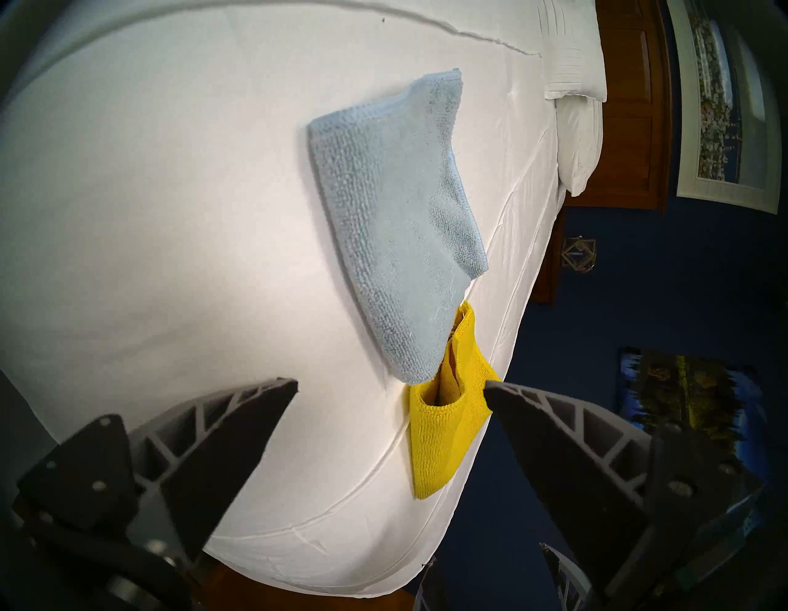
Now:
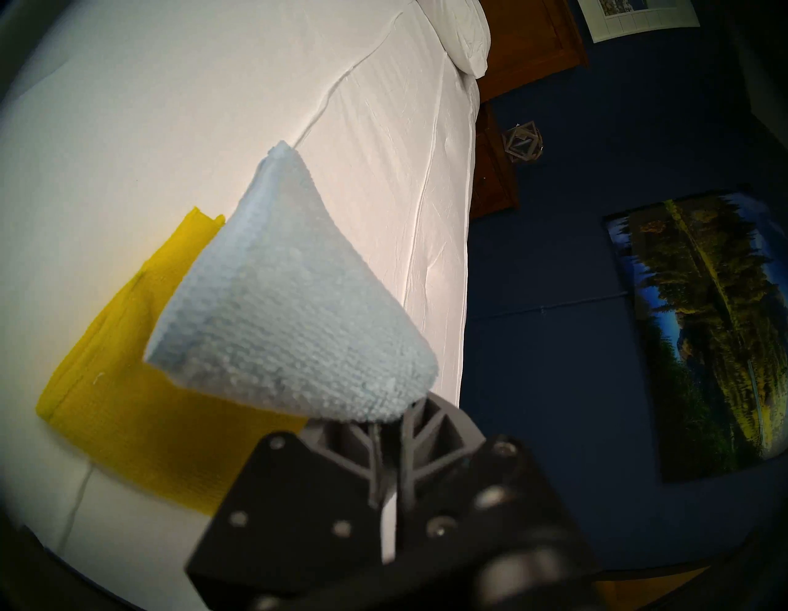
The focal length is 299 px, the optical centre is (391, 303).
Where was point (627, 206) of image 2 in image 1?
[644, 346]
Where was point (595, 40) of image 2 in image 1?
[678, 194]
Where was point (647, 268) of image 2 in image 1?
[640, 406]
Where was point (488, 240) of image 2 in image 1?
hidden
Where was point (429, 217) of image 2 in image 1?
[511, 309]
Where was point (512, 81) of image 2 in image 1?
[593, 200]
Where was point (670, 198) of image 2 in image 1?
[683, 355]
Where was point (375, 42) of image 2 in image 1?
[529, 160]
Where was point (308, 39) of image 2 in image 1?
[506, 162]
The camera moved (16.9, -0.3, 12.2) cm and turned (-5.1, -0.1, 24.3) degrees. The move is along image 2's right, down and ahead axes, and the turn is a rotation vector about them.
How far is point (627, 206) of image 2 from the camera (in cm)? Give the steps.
Match in image 1: (644, 346)
Lens distortion: too large to triangulate
Depth ≈ 129.7 cm
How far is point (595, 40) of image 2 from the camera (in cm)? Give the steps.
Match in image 1: (678, 194)
Lens distortion: too large to triangulate
Depth ≈ 121.7 cm
